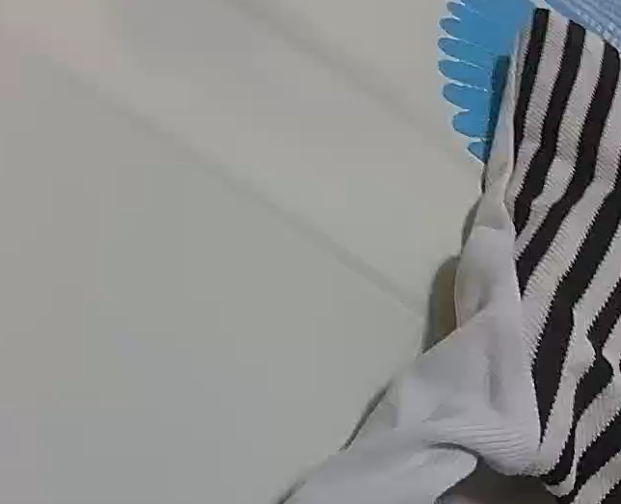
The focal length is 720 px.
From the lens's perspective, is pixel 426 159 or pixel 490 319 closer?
pixel 490 319

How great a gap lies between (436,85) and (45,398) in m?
0.190

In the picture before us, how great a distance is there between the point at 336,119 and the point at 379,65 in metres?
0.040

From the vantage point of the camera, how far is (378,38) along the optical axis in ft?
0.933

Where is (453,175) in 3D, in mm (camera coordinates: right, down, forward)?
(51, -28, 256)

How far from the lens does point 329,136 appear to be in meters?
0.247

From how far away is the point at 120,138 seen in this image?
22.1cm

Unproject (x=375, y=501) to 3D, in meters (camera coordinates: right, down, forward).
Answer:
(0.015, 0.058, 0.160)

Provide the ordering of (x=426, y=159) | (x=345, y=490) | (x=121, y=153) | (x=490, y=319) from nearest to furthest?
1. (x=345, y=490)
2. (x=490, y=319)
3. (x=121, y=153)
4. (x=426, y=159)

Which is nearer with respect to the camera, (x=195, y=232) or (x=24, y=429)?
(x=24, y=429)

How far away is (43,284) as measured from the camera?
18.8 cm

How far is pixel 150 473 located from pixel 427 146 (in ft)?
0.503

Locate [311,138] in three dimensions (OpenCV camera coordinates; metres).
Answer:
(0.000, -0.039, 0.244)

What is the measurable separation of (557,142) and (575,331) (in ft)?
0.284

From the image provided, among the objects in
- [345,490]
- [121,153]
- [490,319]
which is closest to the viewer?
[345,490]

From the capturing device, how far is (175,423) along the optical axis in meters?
0.179

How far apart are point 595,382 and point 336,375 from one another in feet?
0.238

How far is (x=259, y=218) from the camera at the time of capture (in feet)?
0.723

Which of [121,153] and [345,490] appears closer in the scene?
[345,490]

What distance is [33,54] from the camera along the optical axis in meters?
0.229

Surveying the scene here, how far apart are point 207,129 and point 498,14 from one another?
0.170m

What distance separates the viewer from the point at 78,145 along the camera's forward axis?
21.5 cm

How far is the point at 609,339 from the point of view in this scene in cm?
20.2
